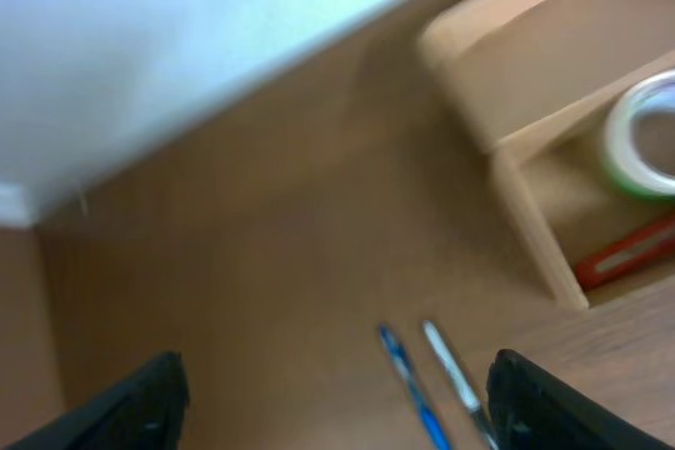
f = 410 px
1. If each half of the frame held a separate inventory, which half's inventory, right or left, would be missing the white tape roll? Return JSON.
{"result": "left"}
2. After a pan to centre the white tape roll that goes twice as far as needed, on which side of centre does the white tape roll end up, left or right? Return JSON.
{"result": "left"}
